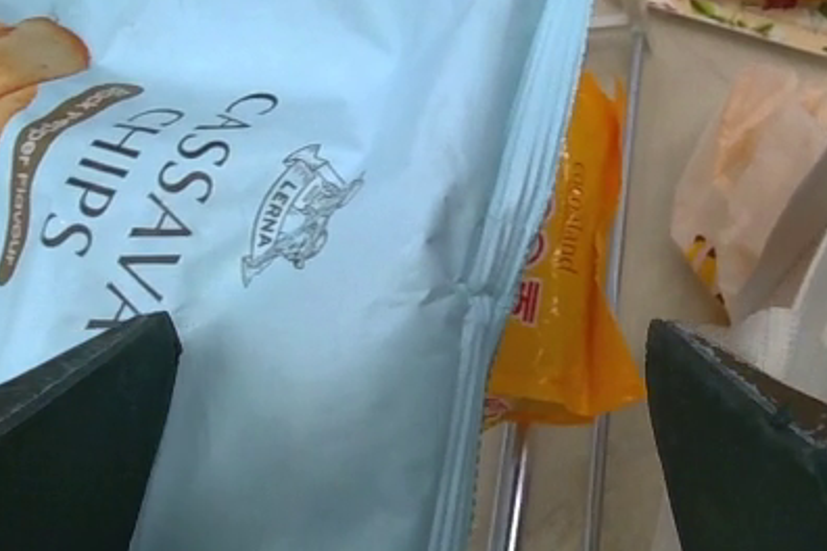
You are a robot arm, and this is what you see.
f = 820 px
Operator: To move the bag at 278,132 closer to the middle of the picture, which way would it have to go, left or right?
Robot: right
Operator: If you stood beside the camera facing the same way as the lens, which side is the bag at 278,132 on, left or right?
Robot: left
